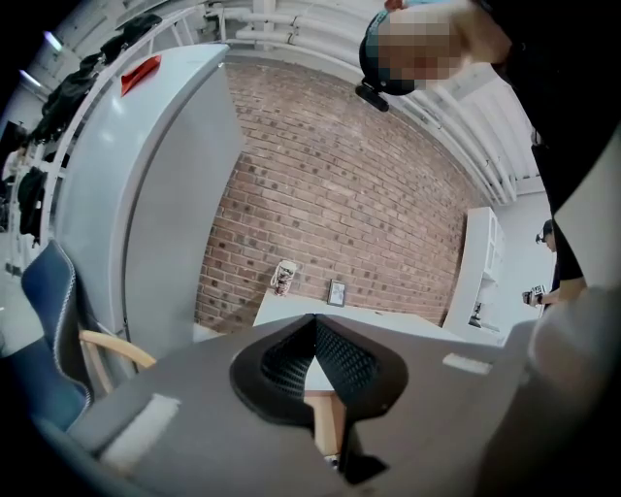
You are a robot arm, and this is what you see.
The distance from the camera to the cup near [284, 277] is 70.8 centimeters.
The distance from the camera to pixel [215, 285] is 74.9 centimeters.
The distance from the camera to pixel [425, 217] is 101.7 centimeters.
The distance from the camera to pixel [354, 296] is 91.6 centimeters.
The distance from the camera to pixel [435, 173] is 103.9 centimeters.
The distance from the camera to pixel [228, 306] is 76.7 centimeters.
